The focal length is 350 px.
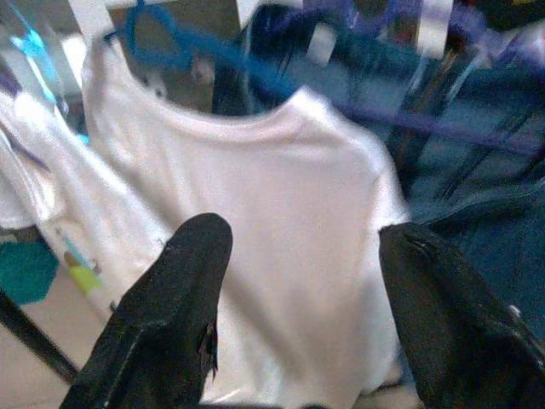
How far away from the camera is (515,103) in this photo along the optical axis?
0.222 meters

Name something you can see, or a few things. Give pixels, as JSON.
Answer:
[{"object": "white shirt", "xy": [281, 213]}, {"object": "blue hanger", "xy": [171, 48]}]

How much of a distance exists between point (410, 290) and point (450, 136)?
8.15 inches

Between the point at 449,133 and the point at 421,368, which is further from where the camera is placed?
the point at 449,133

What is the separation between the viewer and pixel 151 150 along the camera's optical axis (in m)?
0.291

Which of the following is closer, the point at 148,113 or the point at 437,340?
the point at 437,340

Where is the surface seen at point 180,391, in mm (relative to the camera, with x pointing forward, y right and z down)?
(67, -18, 36)

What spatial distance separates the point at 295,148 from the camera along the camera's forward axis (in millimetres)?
207

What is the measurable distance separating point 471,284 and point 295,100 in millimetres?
137

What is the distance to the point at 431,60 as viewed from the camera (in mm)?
252

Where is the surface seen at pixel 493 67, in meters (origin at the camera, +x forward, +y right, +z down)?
(0.222, 0.141, -0.089)

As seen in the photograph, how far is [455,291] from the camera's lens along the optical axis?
0.224 feet

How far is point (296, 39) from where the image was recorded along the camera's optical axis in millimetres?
289

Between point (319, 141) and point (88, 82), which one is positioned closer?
point (319, 141)

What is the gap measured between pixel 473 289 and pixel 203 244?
0.057 meters

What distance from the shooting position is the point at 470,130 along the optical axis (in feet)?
0.798

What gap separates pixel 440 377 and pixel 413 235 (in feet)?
0.101

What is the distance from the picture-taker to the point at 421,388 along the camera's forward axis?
2.91 inches
